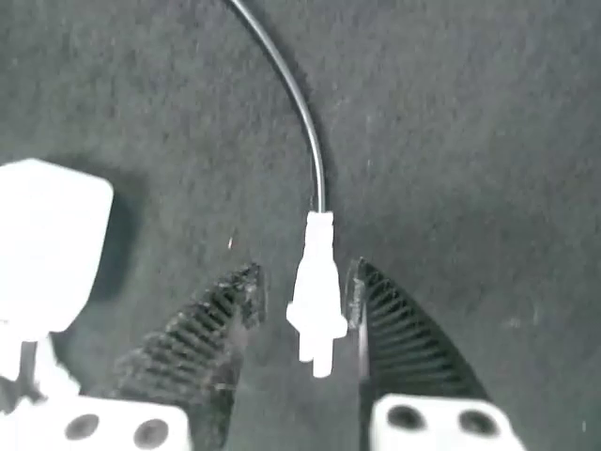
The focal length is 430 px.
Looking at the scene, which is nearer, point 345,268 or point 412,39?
point 412,39

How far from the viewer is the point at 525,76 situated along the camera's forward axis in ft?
0.415

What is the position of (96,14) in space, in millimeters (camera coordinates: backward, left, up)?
(-124, 58, 59)

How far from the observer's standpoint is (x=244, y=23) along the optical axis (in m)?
0.124

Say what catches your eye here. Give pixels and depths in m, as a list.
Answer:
- small white two-prong plug (318, 292): 0.136 m
- white outlet socket (47, 244): 0.126 m

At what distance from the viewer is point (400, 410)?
0.078m

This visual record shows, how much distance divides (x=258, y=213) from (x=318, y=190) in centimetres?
2.1

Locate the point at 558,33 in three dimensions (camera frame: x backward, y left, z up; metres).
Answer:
(-0.123, -0.076, 0.054)

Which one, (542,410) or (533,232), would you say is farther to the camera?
(542,410)

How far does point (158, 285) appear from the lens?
0.149 m

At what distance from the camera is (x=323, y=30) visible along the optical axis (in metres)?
0.124

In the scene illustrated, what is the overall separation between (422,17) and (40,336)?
159mm

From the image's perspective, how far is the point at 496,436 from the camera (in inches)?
2.89

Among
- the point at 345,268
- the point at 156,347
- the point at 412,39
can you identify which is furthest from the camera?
the point at 345,268

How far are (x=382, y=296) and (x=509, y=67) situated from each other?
7.7 centimetres

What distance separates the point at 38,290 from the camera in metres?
0.128

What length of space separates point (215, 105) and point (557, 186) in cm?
11.0

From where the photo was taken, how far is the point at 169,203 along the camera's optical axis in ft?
0.459
